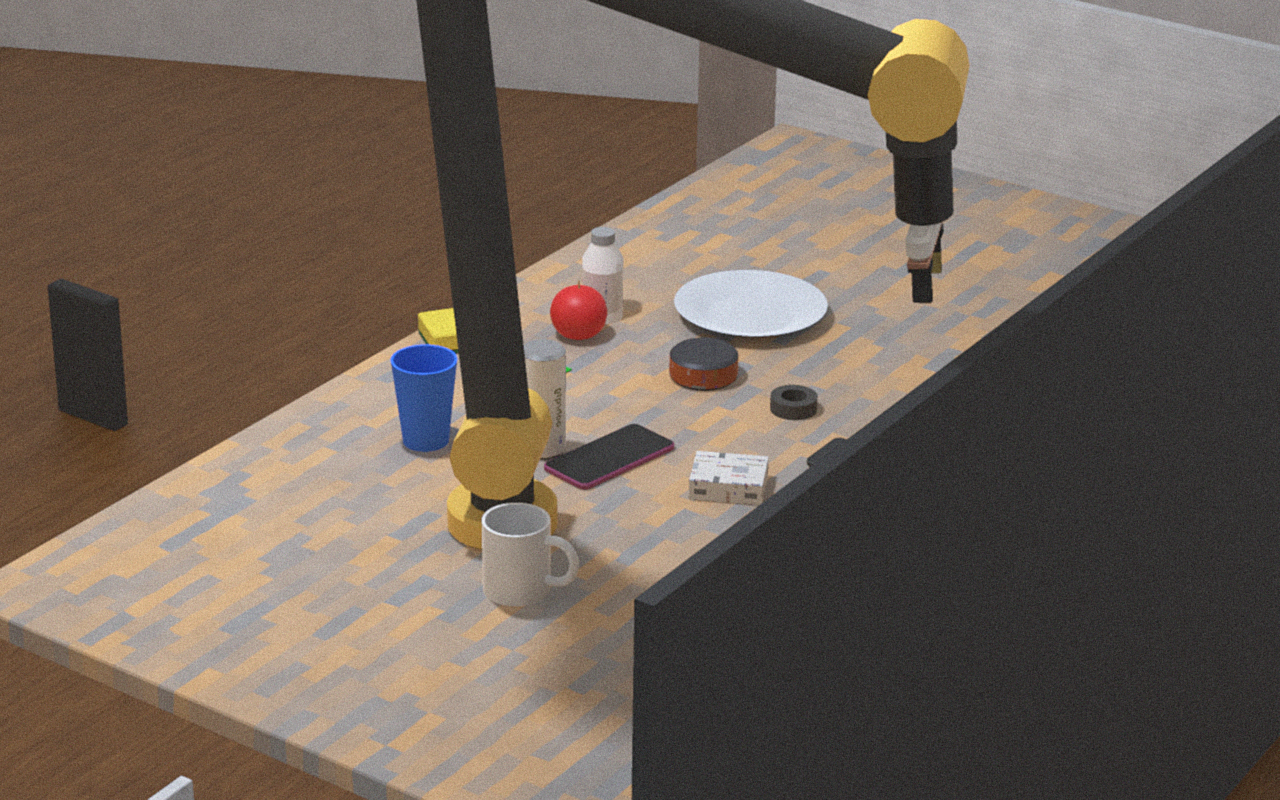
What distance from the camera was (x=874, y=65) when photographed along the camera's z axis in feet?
9.208

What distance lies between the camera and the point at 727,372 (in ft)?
11.352

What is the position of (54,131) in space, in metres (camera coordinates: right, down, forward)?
(-1.258, -0.577, 6.091)

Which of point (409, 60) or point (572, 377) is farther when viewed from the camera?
point (409, 60)

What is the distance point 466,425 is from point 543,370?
203mm

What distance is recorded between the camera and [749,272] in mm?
3723

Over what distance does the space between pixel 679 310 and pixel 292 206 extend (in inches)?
89.92

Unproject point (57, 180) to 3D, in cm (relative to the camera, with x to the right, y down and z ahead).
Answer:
(-120.3, -45.3, 585.5)

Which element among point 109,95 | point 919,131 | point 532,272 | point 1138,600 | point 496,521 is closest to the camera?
point 919,131

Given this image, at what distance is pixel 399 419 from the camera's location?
130.76 inches

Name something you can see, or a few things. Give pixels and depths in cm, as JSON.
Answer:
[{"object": "can", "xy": [703, 364], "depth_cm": 345.0}, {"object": "box", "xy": [728, 478], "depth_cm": 321.6}]

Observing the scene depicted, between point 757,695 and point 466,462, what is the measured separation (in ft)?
1.882

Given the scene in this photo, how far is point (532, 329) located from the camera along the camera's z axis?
11.842 ft

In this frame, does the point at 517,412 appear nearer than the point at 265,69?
Yes

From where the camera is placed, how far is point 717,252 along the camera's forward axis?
382.7 cm

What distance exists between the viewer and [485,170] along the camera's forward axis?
2.939 meters

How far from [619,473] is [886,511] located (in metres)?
0.575

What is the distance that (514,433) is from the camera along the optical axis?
10.006 ft
